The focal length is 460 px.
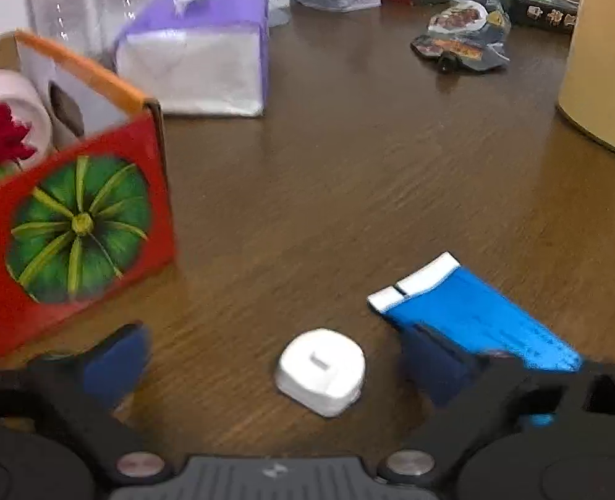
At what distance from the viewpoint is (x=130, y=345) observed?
0.126 meters

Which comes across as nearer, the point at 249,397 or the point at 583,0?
the point at 249,397

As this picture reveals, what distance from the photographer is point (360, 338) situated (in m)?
0.166

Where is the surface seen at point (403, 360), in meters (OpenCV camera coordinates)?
(0.034, 0.039, 0.159)

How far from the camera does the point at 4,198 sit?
11.6 cm

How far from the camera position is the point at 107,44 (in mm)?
406

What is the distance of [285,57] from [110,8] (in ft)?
0.598

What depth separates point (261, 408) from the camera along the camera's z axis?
143 millimetres

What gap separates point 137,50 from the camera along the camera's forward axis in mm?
255

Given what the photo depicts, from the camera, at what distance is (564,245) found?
208 mm

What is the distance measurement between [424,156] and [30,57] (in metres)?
0.262

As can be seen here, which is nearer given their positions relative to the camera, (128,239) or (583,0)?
(128,239)

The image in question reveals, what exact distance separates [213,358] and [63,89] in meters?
0.167

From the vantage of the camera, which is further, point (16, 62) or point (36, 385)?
point (16, 62)

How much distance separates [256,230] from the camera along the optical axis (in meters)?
0.209

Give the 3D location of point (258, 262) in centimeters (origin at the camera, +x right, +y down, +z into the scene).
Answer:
(-2.1, 0.5, 19.3)

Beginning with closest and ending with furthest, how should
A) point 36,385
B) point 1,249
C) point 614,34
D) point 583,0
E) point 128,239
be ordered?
point 36,385
point 1,249
point 128,239
point 614,34
point 583,0

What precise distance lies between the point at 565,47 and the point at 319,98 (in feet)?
1.384

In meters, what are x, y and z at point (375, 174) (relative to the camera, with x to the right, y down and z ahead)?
(0.037, -0.040, 0.246)

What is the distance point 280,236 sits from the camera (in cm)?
20.7

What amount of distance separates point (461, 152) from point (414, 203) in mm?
69

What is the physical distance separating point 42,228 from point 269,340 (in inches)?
3.45

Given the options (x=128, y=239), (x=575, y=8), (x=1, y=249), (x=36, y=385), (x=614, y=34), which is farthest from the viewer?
(x=575, y=8)
